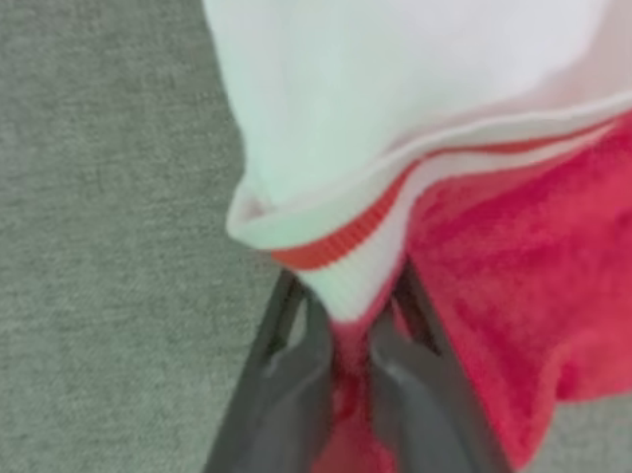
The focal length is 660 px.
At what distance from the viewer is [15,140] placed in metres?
0.117

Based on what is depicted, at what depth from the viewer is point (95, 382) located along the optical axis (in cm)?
12.8

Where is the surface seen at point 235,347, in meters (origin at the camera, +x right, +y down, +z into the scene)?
(-0.014, 0.020, 0.125)

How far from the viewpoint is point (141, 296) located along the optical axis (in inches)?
4.84

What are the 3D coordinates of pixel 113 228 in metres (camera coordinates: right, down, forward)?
(-0.035, -0.002, 0.120)

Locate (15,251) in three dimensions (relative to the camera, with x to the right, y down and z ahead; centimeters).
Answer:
(-5.3, 0.2, 12.2)

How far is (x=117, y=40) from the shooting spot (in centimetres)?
11.1

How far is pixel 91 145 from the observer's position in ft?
0.381

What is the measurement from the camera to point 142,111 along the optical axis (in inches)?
4.49

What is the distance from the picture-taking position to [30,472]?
0.442 feet

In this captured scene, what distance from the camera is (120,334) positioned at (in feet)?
0.411

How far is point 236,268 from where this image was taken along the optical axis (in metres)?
0.121
